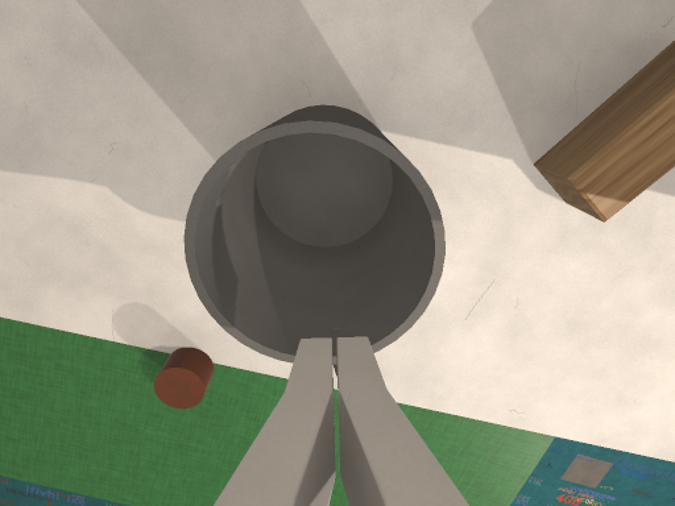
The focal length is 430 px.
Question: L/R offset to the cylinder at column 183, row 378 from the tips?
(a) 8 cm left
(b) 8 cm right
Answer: (a)

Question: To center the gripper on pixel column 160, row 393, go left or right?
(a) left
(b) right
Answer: (a)

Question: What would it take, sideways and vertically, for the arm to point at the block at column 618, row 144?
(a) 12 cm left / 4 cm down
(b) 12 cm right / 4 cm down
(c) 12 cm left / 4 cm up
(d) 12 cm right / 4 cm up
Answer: (d)

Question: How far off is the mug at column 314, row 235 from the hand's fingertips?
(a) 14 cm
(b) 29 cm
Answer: (a)

